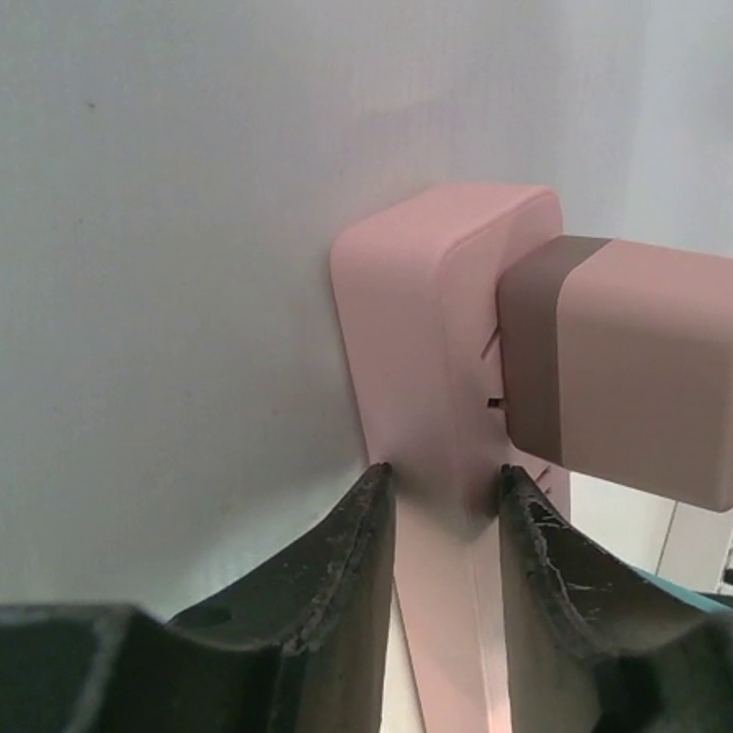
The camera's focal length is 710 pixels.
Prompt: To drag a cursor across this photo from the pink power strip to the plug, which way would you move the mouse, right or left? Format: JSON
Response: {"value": "right"}

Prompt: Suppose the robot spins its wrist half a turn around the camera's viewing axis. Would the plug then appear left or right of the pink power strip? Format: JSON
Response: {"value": "left"}

